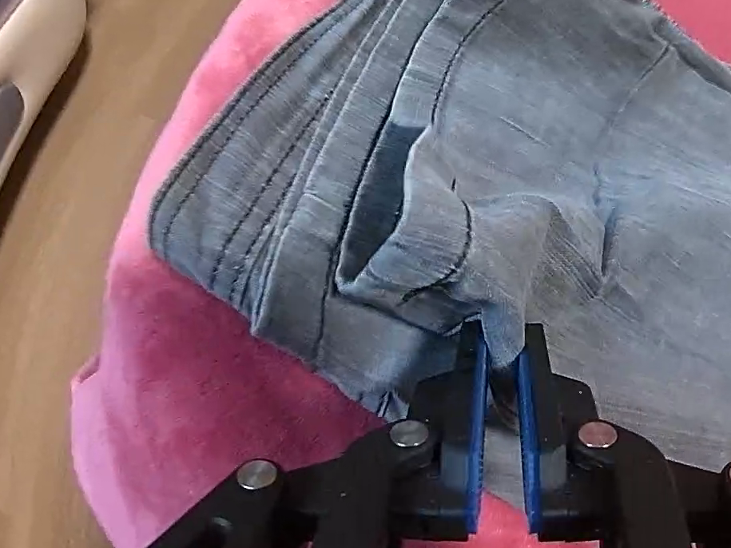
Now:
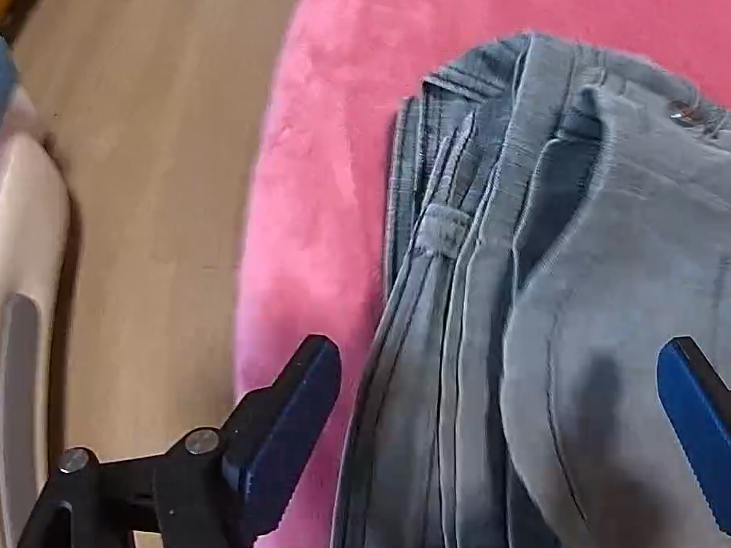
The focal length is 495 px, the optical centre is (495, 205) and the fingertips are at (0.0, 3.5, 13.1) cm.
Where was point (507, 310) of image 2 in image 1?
[424, 28]
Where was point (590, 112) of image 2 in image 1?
out of view
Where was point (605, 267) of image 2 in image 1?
[507, 25]
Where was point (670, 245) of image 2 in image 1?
[571, 47]
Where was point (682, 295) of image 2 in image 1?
[576, 98]
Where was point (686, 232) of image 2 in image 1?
[588, 44]
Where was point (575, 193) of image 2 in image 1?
out of view
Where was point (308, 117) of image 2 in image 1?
out of view
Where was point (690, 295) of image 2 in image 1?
[583, 103]
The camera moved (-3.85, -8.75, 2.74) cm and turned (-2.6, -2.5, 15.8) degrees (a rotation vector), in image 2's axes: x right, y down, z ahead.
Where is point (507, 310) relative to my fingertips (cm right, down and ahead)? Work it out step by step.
Match in image 1: (424, 28)
Lens distortion: small
Without the rotation = (424, 28) rotated by (2.6, 2.5, -15.8) degrees = (396, 27)
Parallax in y = 27 - 310 = -283 px
Pixels from centre = 27 - 205 = -178 px
Depth = (focal length * move down - pixels from centre * move ahead) / parallax = (495 * (-8.75) - (-178) * 2.74) / (-283) = (-4331.25 - (-487.72)) / (-283) = -3843.53 / (-283) = 13.6 cm
Right of the camera = (x - centre x) * depth / focal length = (507 - 495) * 13.6 / 495 = 0.3 cm
Down from the camera = (y - centre y) * depth / focal length = (310 - 205) * 13.6 / 495 = 2.9 cm
From the fingertips = (right, down, depth) - fingertips = (0.3, 2.9, 13.6) - (0.0, 3.5, 13.1) = (0.3, -0.6, 0.5) cm
Is that point where the fingertips would close? maybe
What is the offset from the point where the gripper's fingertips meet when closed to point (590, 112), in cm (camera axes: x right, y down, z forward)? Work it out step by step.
Match in image 1: out of view, so can't triangulate
Depth: about 14.4 cm
Right of the camera = (x - centre x) * depth / focal length = (590 - 495) * 14.4 / 495 = 2.8 cm
Down from the camera = (y - centre y) * depth / focal length = (112 - 205) * 14.4 / 495 = -2.7 cm
From the fingertips = (right, down, depth) - fingertips = (2.8, -2.7, 14.4) - (0.0, 3.5, 13.1) = (2.8, -6.2, 1.3) cm
Is that point where the fingertips would close? no
